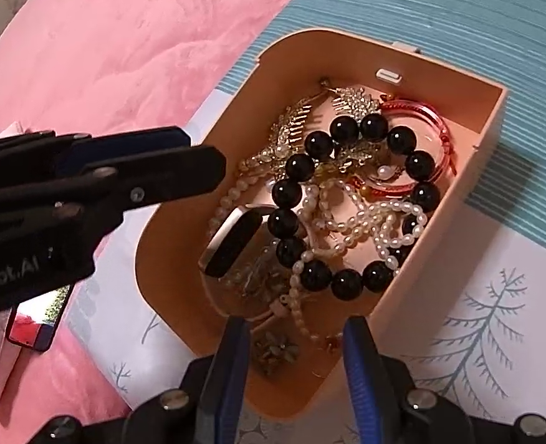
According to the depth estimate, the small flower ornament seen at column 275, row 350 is 8 inches from the camera.
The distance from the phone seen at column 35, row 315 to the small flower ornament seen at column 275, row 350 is 19 inches.
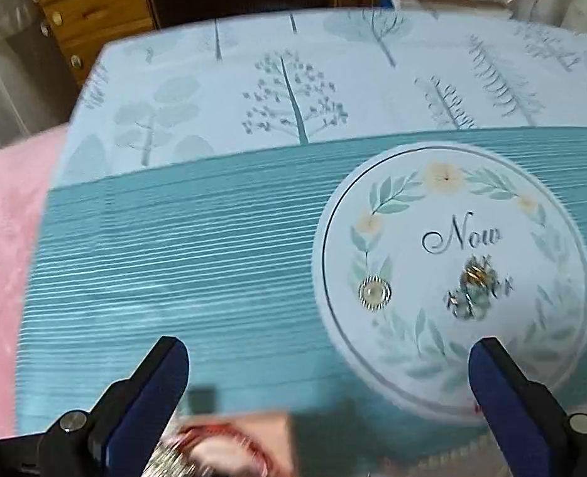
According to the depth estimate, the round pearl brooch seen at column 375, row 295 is 9 inches from the camera.
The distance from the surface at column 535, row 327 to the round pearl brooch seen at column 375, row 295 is 4 inches.
